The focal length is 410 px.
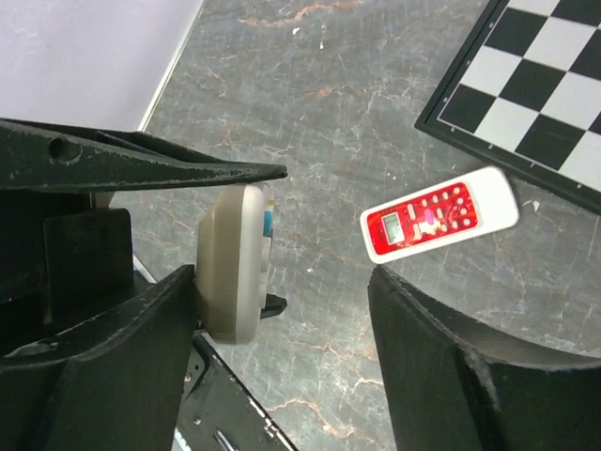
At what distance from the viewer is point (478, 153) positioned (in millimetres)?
349

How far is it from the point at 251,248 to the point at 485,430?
74mm

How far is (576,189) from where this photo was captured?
30.9 cm

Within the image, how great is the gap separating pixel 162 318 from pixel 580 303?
1.082 ft

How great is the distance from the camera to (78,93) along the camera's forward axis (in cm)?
60.8

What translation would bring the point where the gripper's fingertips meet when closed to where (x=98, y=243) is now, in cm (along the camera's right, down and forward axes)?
(-8.1, -0.9, 2.4)

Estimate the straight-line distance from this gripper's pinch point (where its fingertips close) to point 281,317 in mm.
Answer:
319

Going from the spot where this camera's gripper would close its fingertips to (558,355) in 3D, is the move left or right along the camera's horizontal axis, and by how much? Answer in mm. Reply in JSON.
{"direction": "right", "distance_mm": 51}

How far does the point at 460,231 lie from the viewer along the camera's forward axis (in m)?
0.351

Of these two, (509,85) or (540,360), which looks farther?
(509,85)

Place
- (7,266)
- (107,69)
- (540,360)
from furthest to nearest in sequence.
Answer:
(107,69), (7,266), (540,360)

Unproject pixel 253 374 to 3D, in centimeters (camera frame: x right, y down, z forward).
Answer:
(-5.5, 17.2, 46.7)

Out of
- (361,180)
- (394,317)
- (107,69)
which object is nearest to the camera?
(394,317)

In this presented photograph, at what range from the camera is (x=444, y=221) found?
0.359m

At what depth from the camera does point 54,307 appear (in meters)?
0.153

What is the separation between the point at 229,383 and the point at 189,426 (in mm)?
84

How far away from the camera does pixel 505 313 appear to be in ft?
1.121

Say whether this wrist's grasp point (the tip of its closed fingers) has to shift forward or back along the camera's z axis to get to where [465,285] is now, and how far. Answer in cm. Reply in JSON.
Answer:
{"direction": "forward", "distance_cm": 21.1}

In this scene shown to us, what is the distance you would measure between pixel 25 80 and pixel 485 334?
2.188 ft

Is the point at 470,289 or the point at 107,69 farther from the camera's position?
the point at 107,69

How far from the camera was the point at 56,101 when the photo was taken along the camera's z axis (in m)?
0.593

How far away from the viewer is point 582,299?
31.6 cm

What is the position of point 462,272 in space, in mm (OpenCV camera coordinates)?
(143, 41, 362)

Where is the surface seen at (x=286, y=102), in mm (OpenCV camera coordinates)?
(-17, -147, 485)

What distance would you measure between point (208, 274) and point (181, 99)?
0.526 metres

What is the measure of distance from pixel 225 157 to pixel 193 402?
1.030ft
